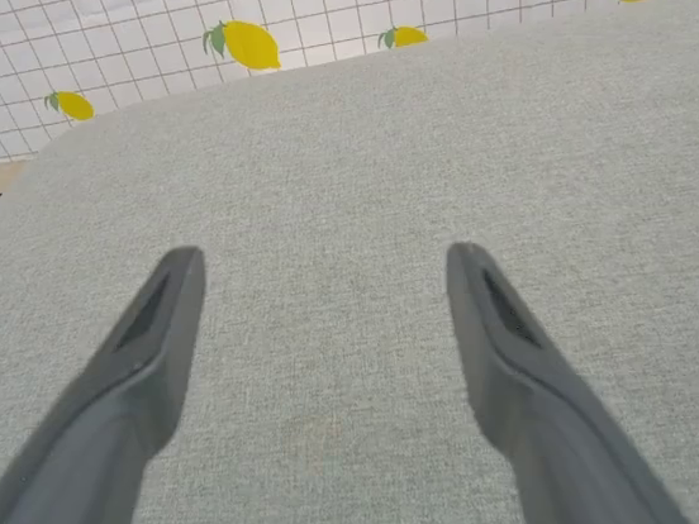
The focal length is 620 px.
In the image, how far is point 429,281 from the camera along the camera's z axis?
0.901 feet

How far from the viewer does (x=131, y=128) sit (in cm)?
47.1

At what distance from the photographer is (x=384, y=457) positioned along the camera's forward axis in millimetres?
224

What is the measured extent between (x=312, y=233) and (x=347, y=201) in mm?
28

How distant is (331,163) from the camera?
35.6cm

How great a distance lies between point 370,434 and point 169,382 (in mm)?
157

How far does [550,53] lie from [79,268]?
0.331 m

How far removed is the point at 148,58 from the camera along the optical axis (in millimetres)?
991

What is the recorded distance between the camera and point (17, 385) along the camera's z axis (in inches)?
11.16

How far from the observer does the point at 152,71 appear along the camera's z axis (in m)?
1.007

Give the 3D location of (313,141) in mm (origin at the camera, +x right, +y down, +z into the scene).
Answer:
(-23, -77, 383)

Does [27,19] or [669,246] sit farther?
[27,19]

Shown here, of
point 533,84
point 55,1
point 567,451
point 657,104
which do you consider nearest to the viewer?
point 567,451

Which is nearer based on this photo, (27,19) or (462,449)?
(462,449)

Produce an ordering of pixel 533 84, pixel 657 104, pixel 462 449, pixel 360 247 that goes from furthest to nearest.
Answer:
pixel 533 84, pixel 657 104, pixel 360 247, pixel 462 449

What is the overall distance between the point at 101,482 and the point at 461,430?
176mm

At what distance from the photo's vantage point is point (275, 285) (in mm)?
291

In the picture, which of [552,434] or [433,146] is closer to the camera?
[552,434]

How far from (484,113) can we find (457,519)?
0.237m

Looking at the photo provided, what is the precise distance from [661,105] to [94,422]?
346mm

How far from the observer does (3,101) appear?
103.5cm

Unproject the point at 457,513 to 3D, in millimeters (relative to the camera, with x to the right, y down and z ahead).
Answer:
(35, 81, 208)

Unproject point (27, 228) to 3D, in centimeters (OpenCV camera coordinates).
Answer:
(-21.4, -2.3, 39.3)
